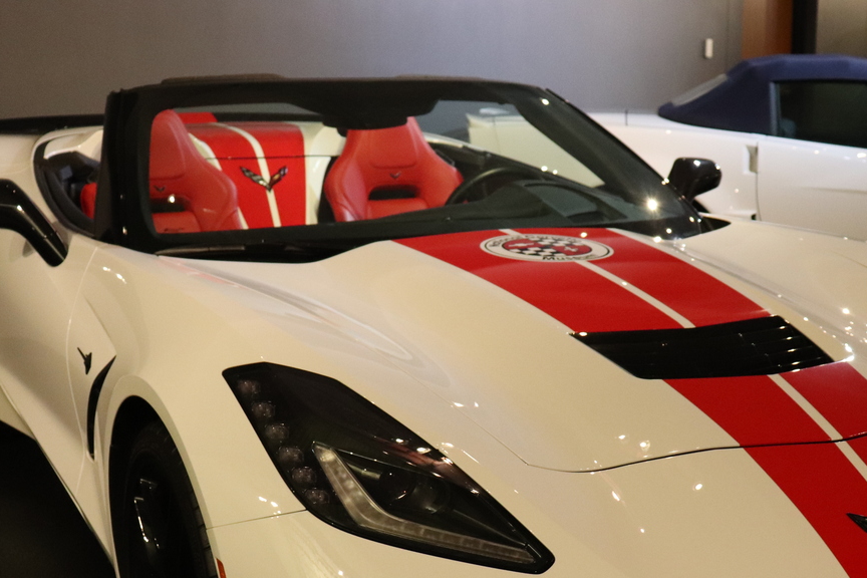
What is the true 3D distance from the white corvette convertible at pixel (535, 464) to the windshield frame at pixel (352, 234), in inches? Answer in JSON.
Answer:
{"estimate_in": 56.9}
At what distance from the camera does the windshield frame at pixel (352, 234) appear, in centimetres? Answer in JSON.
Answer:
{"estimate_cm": 463.2}
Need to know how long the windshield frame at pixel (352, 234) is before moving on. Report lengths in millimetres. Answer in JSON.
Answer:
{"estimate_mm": 1549}
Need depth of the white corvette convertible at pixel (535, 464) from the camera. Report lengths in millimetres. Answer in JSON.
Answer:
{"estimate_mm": 3415}
